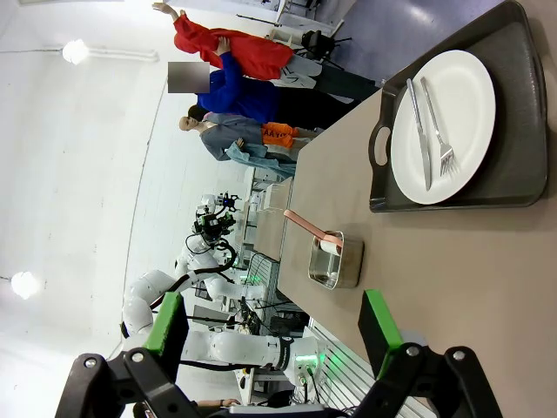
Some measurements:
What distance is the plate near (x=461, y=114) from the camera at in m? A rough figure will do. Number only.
0.4
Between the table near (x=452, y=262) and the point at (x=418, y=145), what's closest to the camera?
table near (x=452, y=262)
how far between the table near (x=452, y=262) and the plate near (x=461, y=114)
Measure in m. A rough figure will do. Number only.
0.2
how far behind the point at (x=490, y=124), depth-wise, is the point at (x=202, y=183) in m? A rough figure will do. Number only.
4.4
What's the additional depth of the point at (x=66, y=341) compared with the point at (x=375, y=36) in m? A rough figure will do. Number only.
1.7
